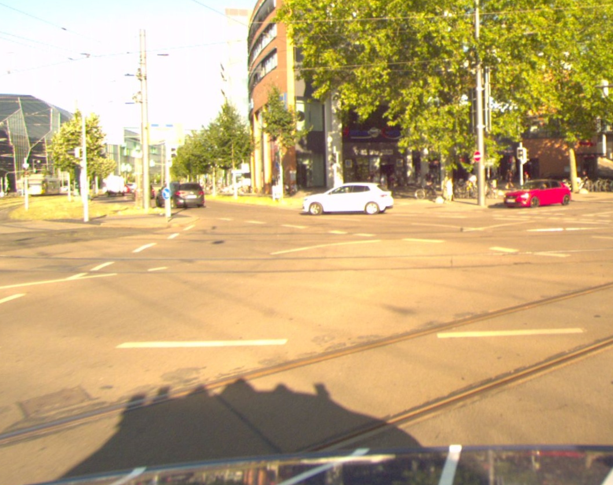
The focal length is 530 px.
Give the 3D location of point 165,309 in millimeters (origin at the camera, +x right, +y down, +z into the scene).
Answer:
(-1688, 841, 7866)

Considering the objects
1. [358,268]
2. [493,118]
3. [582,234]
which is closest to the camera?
[358,268]

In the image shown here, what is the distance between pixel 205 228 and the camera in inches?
800

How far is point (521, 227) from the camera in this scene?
51.7 ft

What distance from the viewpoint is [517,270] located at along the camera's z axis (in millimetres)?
8749

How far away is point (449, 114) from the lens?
3122cm

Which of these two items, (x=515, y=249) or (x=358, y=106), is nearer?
(x=515, y=249)

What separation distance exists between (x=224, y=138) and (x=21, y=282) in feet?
120

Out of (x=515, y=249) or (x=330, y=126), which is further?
(x=330, y=126)

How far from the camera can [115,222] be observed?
80.6 feet

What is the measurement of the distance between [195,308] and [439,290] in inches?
129

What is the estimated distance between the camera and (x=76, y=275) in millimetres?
11611

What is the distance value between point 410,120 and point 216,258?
21308mm

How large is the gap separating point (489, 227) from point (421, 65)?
51.7ft

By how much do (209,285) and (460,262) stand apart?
173 inches

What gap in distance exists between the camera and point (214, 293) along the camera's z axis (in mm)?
8734

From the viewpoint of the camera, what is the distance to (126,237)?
18.4 metres

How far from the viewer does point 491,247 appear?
1146cm

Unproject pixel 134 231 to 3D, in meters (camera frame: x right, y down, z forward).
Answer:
(-5.45, -0.48, 20.41)

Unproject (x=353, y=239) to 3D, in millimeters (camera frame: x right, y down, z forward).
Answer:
(1365, -58, 14419)

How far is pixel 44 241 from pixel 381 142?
41.3m

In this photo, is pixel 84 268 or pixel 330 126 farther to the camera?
pixel 330 126

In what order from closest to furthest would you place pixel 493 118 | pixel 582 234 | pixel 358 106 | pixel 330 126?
pixel 582 234
pixel 493 118
pixel 358 106
pixel 330 126
